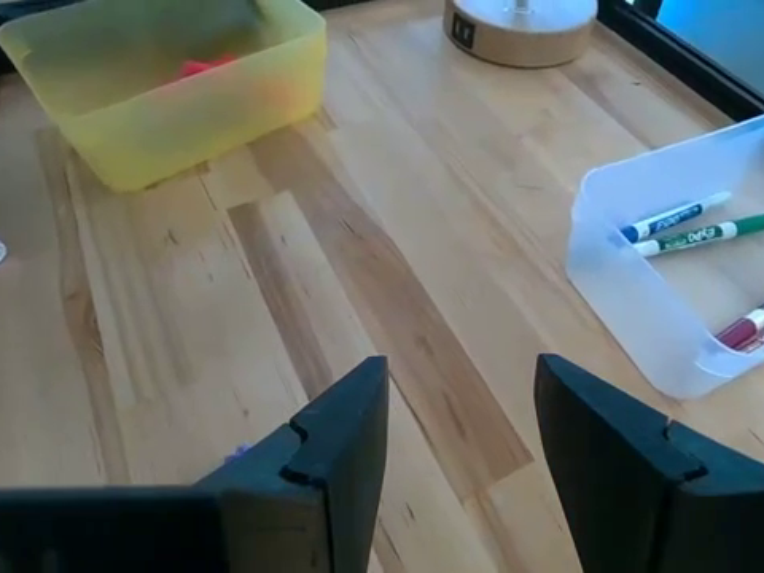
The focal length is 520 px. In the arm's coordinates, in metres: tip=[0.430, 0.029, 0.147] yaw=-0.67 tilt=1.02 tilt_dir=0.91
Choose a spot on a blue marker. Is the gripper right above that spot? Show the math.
Blue marker: pixel (686, 212)
Going straight down, the gripper lands at: (447, 536)
Error right in the image ~ 0.165 m
Error up in the image ~ 0.199 m
Image right, in the arm's axes = (cos(yaw), sin(yaw)) = (cos(-0.67), sin(-0.67)) = (0.784, -0.621)
Image up, in the arm's axes = (-sin(yaw), cos(yaw)) = (0.621, 0.784)
Move = error right * image right + error up * image up = 0.165 * (0.784, -0.621) + 0.199 * (0.621, 0.784) = (0.253, 0.054) m
Target = tip + move = (0.430, 0.029) + (0.253, 0.054) = (0.683, 0.083) m
Distance to move = sqrt(0.253**2 + 0.054**2) = 0.259 m
Lined up (within 0.02 m)? 0.259 >= 0.02, so no
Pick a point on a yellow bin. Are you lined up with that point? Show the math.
Yellow bin: pixel (99, 53)
Going straight down, the gripper lands at: (447, 536)
Error right in the image ~ -0.254 m
Error up in the image ~ 0.318 m
Image right, in the arm's axes = (cos(yaw), sin(yaw)) = (cos(-0.67), sin(-0.67)) = (0.784, -0.621)
Image up, in the arm's axes = (-sin(yaw), cos(yaw)) = (0.621, 0.784)
Move = error right * image right + error up * image up = -0.254 * (0.784, -0.621) + 0.318 * (0.621, 0.784) = (-0.002, 0.407) m
Target = tip + move = (0.430, 0.029) + (-0.002, 0.407) = (0.428, 0.436) m
Distance to move = sqrt((-0.002)**2 + 0.407**2) = 0.407 m
Lined up (within 0.02 m)? 0.407 >= 0.02, so no
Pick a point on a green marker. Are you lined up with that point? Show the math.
Green marker: pixel (739, 228)
Going straight down, the gripper lands at: (447, 536)
Error right in the image ~ 0.198 m
Error up in the image ~ 0.186 m
Image right, in the arm's axes = (cos(yaw), sin(yaw)) = (cos(-0.67), sin(-0.67)) = (0.784, -0.621)
Image up, in the arm's axes = (-sin(yaw), cos(yaw)) = (0.621, 0.784)
Move = error right * image right + error up * image up = 0.198 * (0.784, -0.621) + 0.186 * (0.621, 0.784) = (0.271, 0.023) m
Target = tip + move = (0.430, 0.029) + (0.271, 0.023) = (0.701, 0.052) m
Distance to move = sqrt(0.271**2 + 0.023**2) = 0.272 m
Lined up (within 0.02 m)? 0.272 >= 0.02, so no
